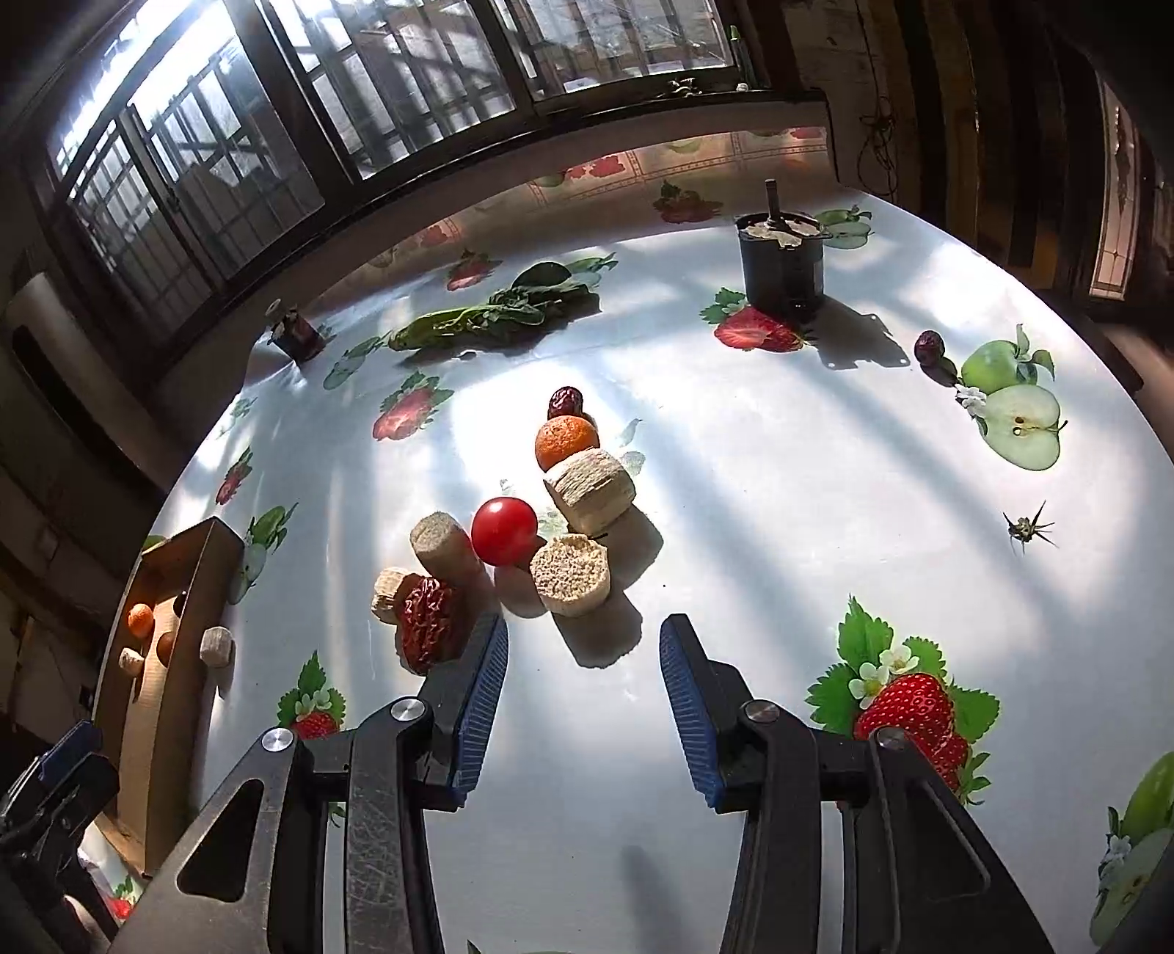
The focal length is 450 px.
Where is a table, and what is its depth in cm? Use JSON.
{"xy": [771, 514], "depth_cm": 18.4}
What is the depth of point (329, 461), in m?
0.33
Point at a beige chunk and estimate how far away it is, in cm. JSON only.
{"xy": [571, 574], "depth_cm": 17.4}
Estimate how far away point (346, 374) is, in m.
0.43
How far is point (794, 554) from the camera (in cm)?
16.9
